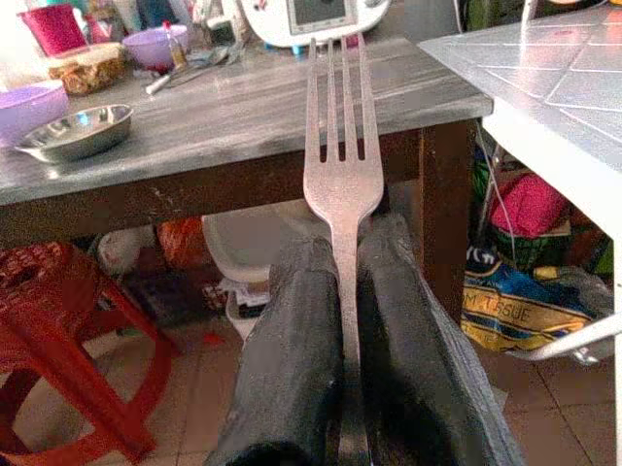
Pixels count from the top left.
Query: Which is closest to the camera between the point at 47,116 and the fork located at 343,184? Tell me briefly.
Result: The fork located at 343,184 is the nearer one.
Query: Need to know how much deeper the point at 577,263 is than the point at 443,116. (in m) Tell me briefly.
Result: The gap is 0.561 meters.
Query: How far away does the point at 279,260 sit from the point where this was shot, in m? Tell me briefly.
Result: I'd say 0.089 meters.
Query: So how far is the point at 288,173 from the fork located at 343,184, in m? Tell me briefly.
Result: 0.343 meters
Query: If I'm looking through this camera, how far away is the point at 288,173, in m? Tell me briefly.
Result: 0.447 meters, roughly.
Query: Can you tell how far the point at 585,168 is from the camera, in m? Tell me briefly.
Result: That's 0.279 meters.
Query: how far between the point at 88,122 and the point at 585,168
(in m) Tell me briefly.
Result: Estimated: 0.557 meters.
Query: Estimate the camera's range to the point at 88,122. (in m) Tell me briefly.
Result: Roughly 0.523 meters.
